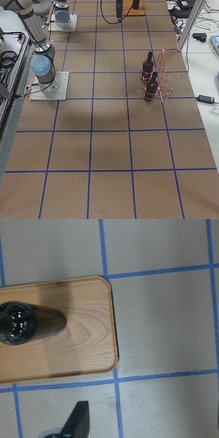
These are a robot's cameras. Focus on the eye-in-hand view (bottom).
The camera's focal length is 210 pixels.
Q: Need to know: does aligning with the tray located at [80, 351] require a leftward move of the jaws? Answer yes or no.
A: yes
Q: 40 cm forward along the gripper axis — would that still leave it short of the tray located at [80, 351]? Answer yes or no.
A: no
